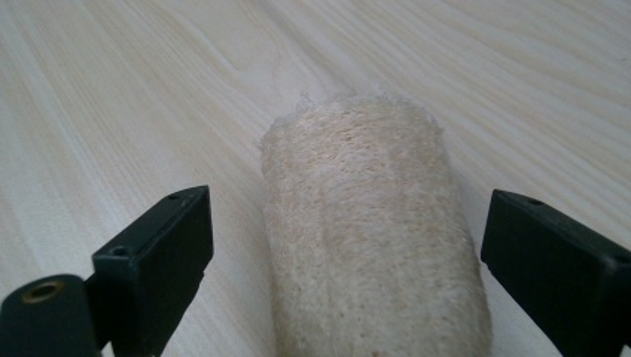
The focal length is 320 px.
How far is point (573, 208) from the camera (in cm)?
14.3
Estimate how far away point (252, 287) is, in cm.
13.1
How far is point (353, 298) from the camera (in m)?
0.07
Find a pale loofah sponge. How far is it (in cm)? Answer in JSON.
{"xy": [380, 296], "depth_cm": 7.3}
